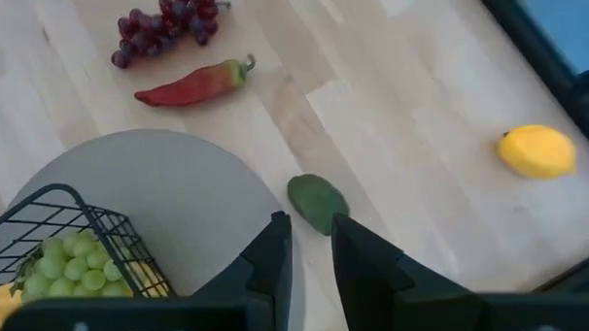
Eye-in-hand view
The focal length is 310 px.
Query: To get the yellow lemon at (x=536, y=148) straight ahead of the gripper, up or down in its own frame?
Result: down
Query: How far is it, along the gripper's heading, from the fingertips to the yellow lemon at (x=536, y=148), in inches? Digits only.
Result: 8.1
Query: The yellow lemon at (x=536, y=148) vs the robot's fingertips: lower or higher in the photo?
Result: higher
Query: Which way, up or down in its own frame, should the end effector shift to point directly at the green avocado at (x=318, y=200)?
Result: down
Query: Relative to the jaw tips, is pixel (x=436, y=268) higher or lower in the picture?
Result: lower
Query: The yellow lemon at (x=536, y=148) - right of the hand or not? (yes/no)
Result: yes
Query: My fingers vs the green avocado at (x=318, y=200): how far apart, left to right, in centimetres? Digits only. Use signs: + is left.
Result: -3.1
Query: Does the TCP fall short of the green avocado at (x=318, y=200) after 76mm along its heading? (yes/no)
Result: yes
